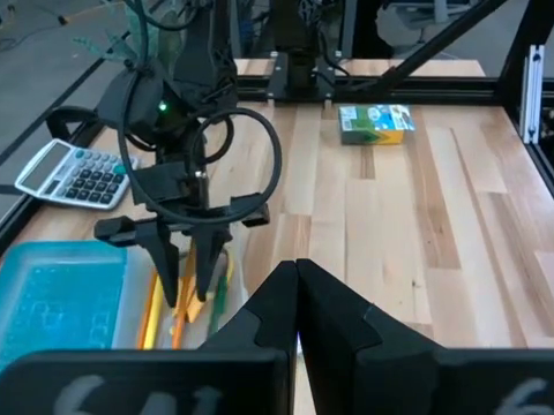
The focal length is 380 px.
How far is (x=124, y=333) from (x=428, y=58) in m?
0.641

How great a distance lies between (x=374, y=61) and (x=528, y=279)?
1.904 ft

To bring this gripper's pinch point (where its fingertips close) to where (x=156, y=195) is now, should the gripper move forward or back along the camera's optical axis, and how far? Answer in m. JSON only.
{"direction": "forward", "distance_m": 0.236}

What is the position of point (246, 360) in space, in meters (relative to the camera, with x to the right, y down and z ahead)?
(-0.003, 0.014, 0.034)

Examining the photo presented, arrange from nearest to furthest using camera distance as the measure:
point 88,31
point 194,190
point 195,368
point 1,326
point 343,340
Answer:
point 195,368 → point 343,340 → point 194,190 → point 1,326 → point 88,31

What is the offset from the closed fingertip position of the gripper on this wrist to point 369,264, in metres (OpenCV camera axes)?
(0.107, 0.049, 0.347)

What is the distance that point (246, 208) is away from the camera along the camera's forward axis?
36.1 centimetres

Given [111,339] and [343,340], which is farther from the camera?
[111,339]

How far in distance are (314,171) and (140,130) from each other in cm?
30.5

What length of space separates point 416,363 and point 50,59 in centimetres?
417.4

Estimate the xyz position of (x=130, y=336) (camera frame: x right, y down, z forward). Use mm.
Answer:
(-156, 137, 389)

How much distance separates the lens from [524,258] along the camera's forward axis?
0.458 meters

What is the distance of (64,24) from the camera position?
3981mm

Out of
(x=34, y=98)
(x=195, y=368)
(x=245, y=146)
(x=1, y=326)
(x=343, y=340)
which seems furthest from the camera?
(x=34, y=98)

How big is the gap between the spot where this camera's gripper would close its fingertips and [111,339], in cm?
35.5

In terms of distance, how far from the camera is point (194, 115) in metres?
0.374

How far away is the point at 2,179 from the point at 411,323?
2.495 metres

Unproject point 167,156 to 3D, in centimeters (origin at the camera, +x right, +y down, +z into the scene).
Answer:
(-10.6, -5.0, 35.9)

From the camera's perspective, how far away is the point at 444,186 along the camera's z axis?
1.813 ft

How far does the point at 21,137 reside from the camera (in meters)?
2.442

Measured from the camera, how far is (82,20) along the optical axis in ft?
13.284

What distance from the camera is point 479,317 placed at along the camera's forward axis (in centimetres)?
40.3

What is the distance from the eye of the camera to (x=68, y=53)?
3.423 metres

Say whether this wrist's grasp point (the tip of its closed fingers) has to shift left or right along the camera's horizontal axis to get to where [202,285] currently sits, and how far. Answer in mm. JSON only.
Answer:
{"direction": "left", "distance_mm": 80}

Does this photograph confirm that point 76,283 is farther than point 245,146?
No

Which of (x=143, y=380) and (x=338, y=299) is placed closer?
(x=143, y=380)

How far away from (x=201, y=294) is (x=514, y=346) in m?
0.318
